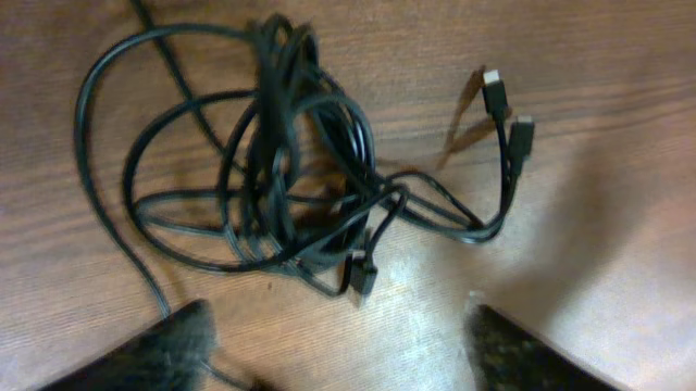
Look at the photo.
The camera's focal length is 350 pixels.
[request] Tell me how the hand must move, in its own frame, to be at the plug seen at 523,126. (Unit: centimeters) Tell me briefly.
[reply] I'd say 9.7 centimeters right, 2.1 centimeters up and 12.1 centimeters forward.
